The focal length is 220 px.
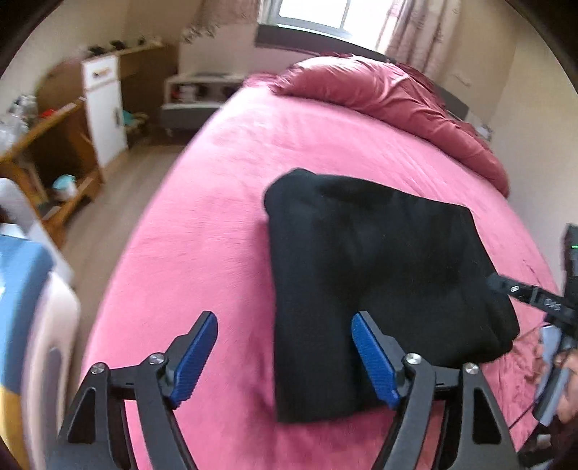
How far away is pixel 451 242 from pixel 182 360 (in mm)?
274

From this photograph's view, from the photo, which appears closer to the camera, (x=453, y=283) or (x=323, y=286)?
(x=323, y=286)

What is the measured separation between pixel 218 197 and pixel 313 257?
19.4 cm

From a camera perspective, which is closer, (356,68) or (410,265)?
(410,265)

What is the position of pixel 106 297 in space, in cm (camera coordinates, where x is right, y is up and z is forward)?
(-20.3, -5.1, 18.9)

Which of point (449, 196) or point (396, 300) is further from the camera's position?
point (449, 196)

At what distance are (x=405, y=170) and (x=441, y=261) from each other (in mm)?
381

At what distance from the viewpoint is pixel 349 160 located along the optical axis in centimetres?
42.4

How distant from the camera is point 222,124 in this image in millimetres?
456

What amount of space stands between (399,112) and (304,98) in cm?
43.5

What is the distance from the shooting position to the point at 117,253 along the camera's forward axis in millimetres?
707

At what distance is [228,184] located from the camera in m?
0.312

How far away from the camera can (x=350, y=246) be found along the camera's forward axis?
167 mm

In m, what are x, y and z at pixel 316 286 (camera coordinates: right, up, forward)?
(0.021, -0.022, 0.139)

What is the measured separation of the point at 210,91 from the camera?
121.6cm

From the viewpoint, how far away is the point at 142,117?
3.885 feet

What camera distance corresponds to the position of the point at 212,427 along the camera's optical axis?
0.128 m
